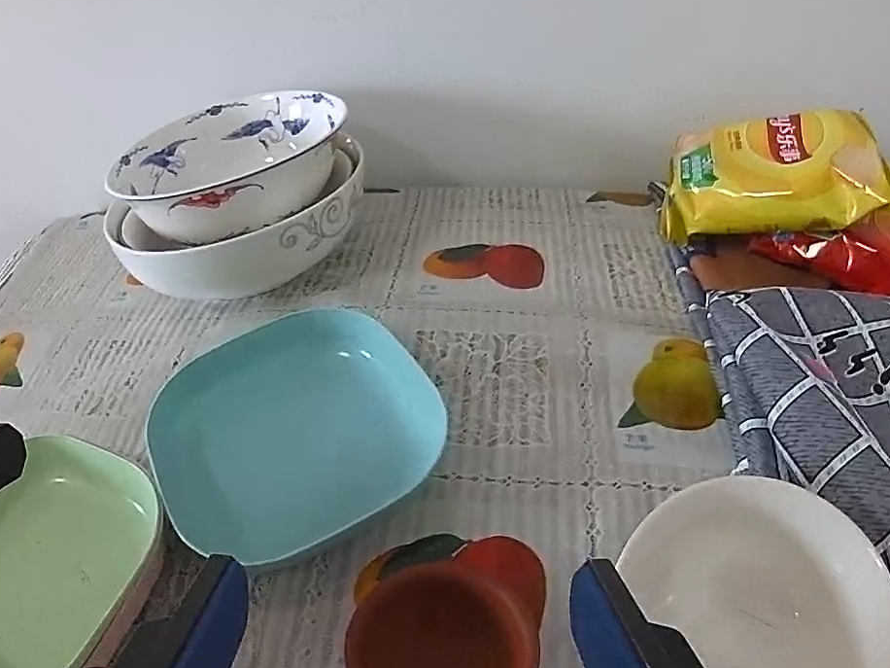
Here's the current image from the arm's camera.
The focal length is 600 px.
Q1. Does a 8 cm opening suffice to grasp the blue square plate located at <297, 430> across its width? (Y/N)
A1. N

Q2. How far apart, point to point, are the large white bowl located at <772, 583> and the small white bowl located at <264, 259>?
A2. It's about 32.6 cm.

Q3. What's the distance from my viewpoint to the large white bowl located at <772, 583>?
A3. 21.0 cm or so.

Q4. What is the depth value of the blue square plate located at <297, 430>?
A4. Approximately 31.6 cm.

